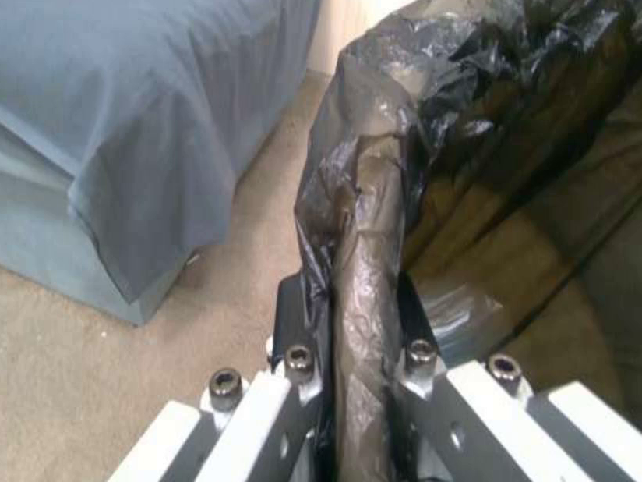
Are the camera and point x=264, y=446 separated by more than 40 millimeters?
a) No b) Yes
b

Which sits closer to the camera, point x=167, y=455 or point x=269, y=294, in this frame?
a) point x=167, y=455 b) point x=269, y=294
a

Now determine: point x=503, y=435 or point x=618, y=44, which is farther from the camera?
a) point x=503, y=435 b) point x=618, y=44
b

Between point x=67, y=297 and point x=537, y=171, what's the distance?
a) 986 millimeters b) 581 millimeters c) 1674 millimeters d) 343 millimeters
b

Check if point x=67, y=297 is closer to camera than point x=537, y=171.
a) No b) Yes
a

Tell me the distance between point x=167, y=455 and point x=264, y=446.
20 millimeters.

